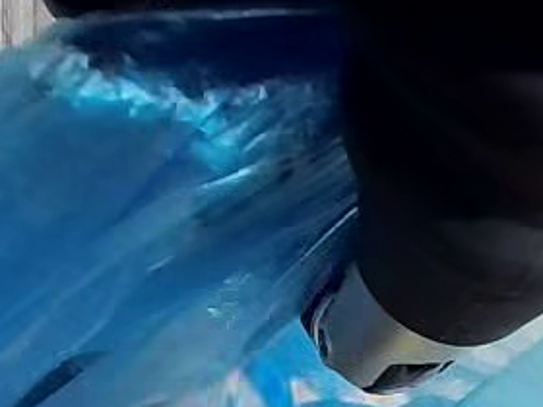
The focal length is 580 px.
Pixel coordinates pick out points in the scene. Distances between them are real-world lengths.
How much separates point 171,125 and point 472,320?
5.3 cm

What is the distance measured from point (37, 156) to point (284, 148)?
1.45 inches

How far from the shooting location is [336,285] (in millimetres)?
101

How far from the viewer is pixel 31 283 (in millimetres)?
109

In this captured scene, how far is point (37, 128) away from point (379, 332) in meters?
0.060

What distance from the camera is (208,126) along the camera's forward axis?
0.291 feet

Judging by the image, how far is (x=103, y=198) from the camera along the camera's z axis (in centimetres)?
9.8

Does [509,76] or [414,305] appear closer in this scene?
[509,76]

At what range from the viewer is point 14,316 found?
110mm

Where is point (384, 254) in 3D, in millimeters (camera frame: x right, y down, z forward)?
(16, 7, 82)

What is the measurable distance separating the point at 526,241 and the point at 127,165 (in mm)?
59

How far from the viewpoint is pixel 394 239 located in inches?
3.04

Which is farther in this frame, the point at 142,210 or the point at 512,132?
the point at 142,210

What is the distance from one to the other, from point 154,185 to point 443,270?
46mm

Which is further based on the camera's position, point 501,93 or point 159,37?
point 159,37

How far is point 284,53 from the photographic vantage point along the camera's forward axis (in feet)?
0.261

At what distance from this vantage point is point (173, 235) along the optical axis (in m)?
0.101

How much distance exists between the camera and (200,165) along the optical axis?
0.092 meters

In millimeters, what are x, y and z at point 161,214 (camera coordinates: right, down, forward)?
(-17, 2, 99)

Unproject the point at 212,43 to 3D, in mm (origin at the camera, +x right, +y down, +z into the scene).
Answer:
(-7, -20, 81)

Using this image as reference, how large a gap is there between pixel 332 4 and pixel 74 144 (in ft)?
0.147
